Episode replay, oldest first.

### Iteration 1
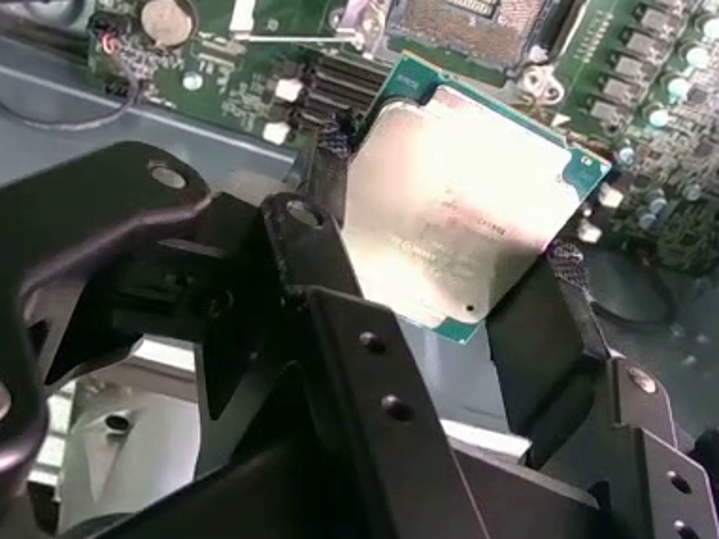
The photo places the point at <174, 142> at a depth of 31.6cm.
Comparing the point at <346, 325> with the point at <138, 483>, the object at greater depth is the point at <138, 483>.
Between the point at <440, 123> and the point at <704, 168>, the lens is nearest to the point at <440, 123>.

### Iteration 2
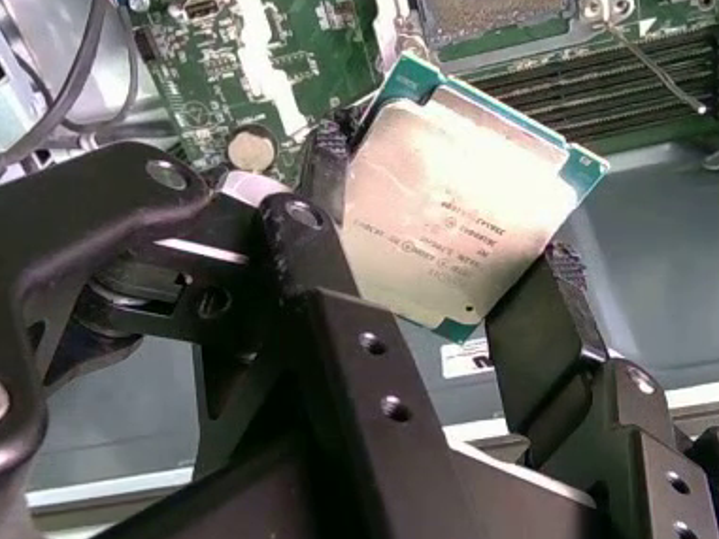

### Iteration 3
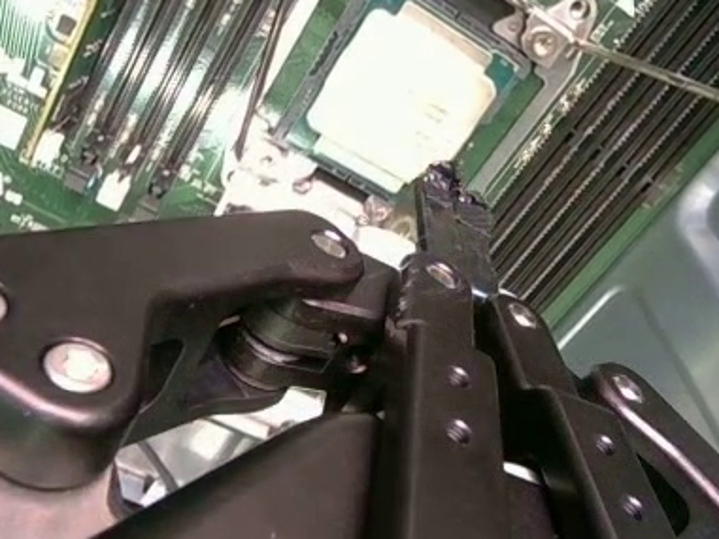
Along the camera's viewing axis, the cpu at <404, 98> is 20.6cm out.
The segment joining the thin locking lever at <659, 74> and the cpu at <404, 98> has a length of 6.9cm.
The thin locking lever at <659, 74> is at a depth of 16.2cm.
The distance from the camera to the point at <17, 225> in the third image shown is 23.8cm.
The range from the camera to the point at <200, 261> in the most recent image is 9.5cm.
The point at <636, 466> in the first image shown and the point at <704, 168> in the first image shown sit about 27.7cm from each other.
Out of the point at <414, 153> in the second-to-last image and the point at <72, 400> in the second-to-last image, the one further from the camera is the point at <72, 400> in the second-to-last image.
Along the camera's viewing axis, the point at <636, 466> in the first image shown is 9.2cm out.
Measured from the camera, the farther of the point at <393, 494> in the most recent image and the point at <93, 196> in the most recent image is the point at <93, 196> in the most recent image.
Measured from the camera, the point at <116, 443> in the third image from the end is 43.6cm away.
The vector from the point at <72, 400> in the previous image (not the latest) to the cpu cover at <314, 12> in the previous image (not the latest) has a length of 17.6cm.
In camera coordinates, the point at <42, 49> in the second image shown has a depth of 32.2cm.
